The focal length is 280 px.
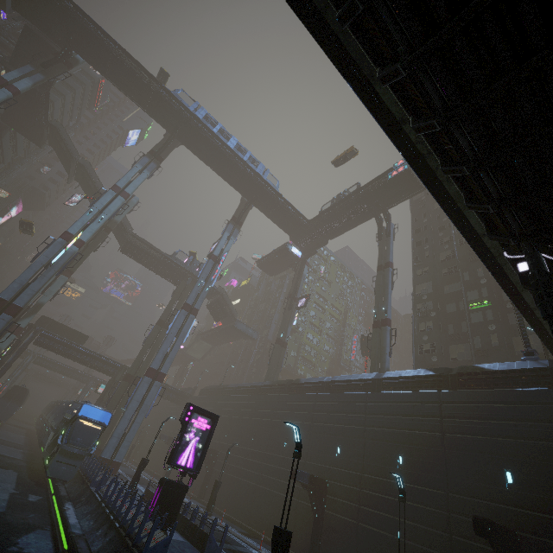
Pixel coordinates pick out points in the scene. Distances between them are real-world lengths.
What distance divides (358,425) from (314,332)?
4433 centimetres

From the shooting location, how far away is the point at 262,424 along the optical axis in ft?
104

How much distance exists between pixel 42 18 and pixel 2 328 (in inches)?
1534

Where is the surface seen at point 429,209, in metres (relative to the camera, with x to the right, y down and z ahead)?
(25.54, -11.22, 46.31)

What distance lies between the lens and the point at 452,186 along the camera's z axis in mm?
8477

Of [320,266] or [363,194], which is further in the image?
[320,266]

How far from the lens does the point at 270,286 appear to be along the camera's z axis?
7625 cm

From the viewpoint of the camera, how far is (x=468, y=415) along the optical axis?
17688mm

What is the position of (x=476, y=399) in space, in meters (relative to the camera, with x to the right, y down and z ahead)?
(12.91, 7.95, 17.84)

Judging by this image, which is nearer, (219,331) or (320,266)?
(219,331)

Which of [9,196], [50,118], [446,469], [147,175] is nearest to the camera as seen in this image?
[446,469]

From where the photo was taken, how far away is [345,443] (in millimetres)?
23109

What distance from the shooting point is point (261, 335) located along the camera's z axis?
64000 millimetres

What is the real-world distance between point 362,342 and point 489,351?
15606 millimetres

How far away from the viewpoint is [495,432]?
16250 mm

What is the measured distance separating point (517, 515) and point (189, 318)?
3336 cm

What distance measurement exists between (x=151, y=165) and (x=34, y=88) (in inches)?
755

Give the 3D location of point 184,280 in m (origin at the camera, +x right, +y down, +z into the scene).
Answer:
(-17.71, 0.75, 53.22)

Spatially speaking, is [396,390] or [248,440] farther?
[248,440]

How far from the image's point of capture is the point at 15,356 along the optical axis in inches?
1499

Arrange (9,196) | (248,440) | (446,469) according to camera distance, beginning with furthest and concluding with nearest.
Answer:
(9,196), (248,440), (446,469)

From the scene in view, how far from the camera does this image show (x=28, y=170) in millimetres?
69812

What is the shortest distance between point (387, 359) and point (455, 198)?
2458 cm
